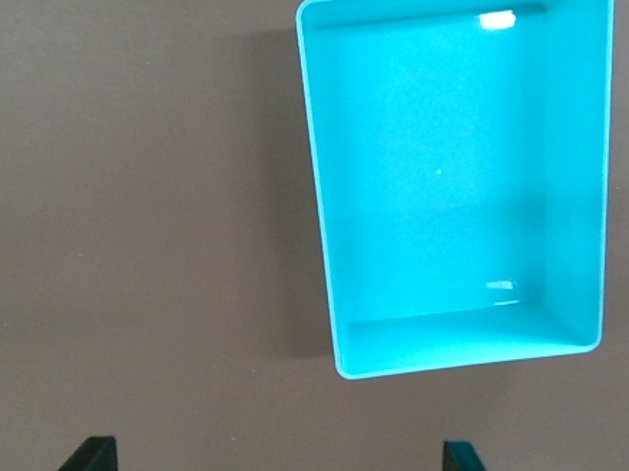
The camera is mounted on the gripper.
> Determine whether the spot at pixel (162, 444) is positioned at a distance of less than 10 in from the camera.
No
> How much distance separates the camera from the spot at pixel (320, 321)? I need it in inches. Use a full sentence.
The spot at pixel (320, 321) appears at a camera distance of 23.2 in.
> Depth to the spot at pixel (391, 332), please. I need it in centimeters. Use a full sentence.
From the lens, the spot at pixel (391, 332) is about 56.4 cm away.
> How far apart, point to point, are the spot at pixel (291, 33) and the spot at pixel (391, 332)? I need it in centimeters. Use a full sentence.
The Euclidean distance from the spot at pixel (291, 33) to the spot at pixel (391, 332) measures 30.7 cm.
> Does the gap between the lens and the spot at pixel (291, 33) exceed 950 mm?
No
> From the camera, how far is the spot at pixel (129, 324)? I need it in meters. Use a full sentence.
The z-distance from the camera to the spot at pixel (129, 324) is 0.586 m.
